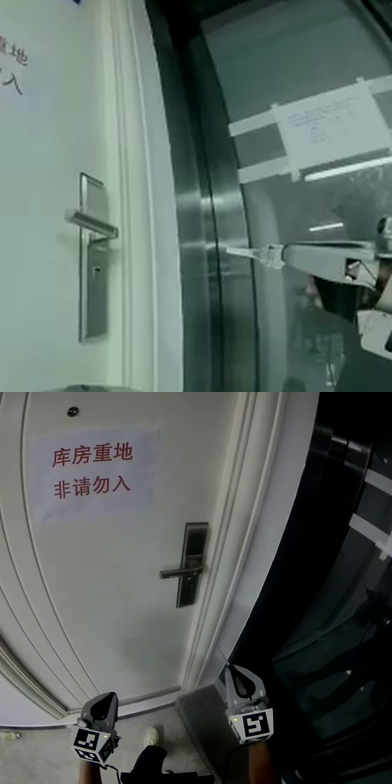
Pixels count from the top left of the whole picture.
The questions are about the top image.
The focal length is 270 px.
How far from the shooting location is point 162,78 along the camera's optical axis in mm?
1089

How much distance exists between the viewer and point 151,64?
3.397 ft

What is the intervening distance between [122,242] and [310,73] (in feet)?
2.93

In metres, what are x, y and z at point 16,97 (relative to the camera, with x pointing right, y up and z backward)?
(-0.298, 0.194, -0.414)

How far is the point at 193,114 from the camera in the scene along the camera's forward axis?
103.1 centimetres

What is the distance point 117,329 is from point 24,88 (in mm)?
505

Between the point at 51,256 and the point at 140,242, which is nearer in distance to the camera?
the point at 51,256

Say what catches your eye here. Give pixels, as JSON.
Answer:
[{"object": "key", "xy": [249, 249]}]

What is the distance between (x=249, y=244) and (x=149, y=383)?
0.53 m

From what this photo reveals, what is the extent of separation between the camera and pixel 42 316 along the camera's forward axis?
13.56 inches

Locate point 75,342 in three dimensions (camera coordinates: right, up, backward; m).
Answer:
(-0.194, -0.252, -0.392)

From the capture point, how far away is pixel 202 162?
100.4 centimetres

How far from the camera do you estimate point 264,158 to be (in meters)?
0.97

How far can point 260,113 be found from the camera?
1028 mm

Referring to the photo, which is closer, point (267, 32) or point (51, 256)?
point (51, 256)

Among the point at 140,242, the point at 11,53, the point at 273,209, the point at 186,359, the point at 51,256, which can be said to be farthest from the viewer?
the point at 273,209

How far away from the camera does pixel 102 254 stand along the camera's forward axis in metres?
0.51

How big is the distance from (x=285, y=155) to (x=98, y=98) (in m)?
0.60
